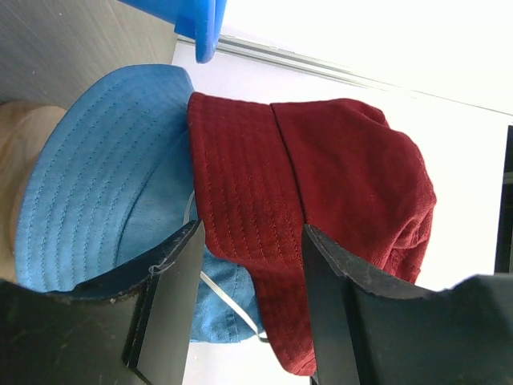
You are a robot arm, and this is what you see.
So in this frame, is the gripper off to the right or the left of the blue brim at pixel <106, 152>?
Right

Would the blue bin at pixel <196, 19> be too far away for the gripper fingertips to reach if they can move at most 3in in a straight line?
Yes

If the gripper travels 0.8in the way it's pointing, do its fingertips pass the point level with the blue brim at pixel <106, 152>?
No

